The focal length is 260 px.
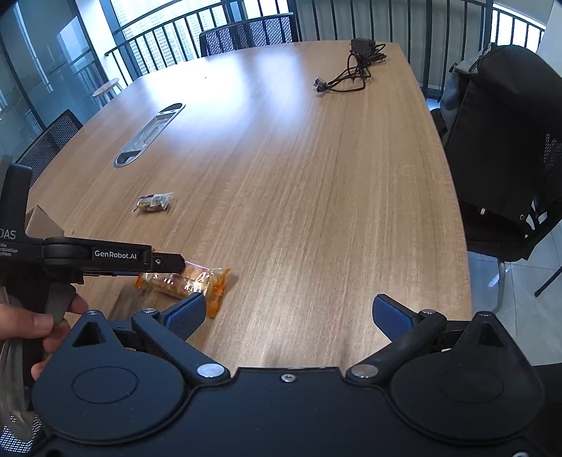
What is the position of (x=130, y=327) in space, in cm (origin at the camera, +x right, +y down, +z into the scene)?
(-5.8, 3.5, 7.9)

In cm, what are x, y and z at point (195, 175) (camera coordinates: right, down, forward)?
(-14.3, -8.8, 38.0)

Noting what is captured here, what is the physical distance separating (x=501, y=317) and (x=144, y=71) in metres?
3.037

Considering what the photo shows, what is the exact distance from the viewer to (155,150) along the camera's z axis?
46.3cm

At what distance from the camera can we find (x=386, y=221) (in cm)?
27.4

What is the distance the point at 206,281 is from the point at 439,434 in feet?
0.764

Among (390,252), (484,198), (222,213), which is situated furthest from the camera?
(484,198)

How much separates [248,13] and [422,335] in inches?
78.08

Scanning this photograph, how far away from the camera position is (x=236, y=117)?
0.470m

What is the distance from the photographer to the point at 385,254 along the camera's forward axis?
9.89 inches

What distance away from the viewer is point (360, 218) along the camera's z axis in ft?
0.927

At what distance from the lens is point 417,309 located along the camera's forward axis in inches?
8.32

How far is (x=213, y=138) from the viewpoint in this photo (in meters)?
0.438

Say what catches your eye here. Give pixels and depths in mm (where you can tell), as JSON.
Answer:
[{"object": "black jacket", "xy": [502, 141], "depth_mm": 375}, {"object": "cardboard box", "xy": [42, 225]}]

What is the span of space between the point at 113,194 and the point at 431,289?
0.512 metres

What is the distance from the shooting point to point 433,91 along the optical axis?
1.420m

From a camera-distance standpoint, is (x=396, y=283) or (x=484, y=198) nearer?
(x=396, y=283)

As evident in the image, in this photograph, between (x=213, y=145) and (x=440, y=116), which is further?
(x=440, y=116)
